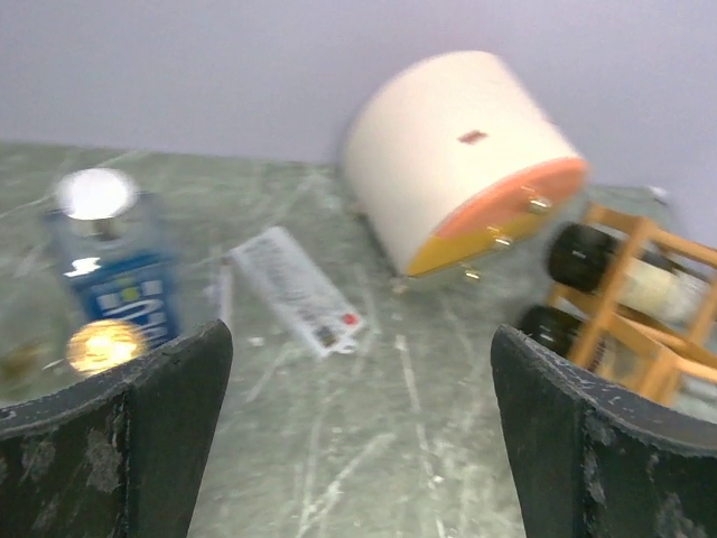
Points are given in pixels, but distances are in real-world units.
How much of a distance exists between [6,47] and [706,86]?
90.8cm

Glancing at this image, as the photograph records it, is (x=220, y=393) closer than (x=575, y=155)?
Yes

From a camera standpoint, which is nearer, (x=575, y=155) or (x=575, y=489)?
(x=575, y=489)

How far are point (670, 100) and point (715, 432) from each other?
83.0 cm

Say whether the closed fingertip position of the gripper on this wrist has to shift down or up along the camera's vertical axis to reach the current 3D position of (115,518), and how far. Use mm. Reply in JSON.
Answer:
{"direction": "down", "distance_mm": 25}

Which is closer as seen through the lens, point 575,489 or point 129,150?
point 575,489

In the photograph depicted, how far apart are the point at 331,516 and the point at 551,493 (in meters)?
0.454

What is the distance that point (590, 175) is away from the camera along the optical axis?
86.0 cm

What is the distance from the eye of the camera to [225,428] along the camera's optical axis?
0.505 meters

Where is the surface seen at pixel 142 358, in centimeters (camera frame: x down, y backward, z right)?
(2.0, -11.0, -4.8)

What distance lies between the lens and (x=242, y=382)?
53.2 centimetres

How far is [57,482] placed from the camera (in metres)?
0.071

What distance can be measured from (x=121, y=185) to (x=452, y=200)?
0.295m

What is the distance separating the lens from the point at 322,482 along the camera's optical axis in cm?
50.6

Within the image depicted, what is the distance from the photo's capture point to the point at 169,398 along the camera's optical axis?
0.107 m

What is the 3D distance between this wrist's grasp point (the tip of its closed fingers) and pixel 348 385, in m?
0.431

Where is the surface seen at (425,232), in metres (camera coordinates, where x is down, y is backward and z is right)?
(-0.037, -0.486, 0.068)

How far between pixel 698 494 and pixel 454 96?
0.480 metres

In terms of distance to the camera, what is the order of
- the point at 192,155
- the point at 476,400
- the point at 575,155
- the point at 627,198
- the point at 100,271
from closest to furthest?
the point at 100,271 → the point at 575,155 → the point at 476,400 → the point at 192,155 → the point at 627,198

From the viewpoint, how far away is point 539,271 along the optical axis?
2.407ft

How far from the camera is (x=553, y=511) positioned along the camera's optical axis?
9.3 cm

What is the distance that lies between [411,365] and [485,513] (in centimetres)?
18.5

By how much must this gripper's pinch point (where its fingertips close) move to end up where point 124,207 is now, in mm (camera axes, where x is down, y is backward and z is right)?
(-50, -105, -121)

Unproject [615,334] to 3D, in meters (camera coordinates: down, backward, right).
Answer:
(0.068, -0.490, 0.268)

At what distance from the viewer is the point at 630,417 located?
75 mm

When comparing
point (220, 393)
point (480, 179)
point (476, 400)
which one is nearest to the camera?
point (220, 393)

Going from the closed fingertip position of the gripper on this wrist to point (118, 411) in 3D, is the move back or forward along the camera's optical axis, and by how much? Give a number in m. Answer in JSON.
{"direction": "back", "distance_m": 0.063}
